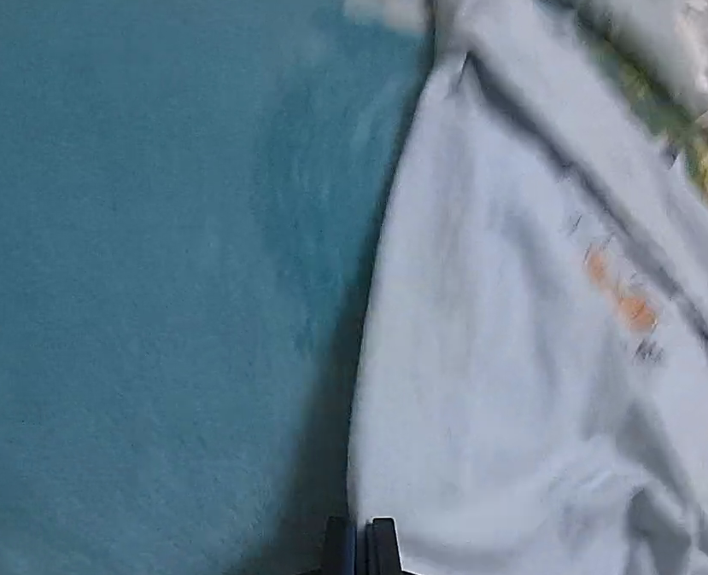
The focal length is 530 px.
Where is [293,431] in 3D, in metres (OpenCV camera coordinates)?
(-0.017, 0.039, 0.140)

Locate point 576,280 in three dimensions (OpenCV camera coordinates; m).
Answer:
(0.100, -0.006, 0.221)

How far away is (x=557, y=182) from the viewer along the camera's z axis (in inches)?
10.14

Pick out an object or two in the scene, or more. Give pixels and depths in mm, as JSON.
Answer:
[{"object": "light blue T-shirt", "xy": [522, 357], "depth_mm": 191}, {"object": "teal blanket", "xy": [2, 271], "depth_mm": 111}]

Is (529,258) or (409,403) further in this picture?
(529,258)

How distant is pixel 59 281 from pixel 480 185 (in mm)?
161

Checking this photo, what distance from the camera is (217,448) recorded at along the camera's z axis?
0.414 ft

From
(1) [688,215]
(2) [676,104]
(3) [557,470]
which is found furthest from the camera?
(2) [676,104]

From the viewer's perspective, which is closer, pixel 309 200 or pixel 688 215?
pixel 309 200

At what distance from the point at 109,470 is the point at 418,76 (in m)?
0.205

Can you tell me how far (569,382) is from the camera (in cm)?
19.8

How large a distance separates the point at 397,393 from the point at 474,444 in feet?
0.114

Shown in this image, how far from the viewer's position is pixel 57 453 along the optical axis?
0.104 m

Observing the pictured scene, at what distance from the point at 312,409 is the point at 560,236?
0.153 meters

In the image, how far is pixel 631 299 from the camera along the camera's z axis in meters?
0.263

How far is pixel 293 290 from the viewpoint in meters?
0.156

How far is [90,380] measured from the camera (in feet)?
0.378

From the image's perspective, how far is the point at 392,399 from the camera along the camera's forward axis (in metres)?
0.153
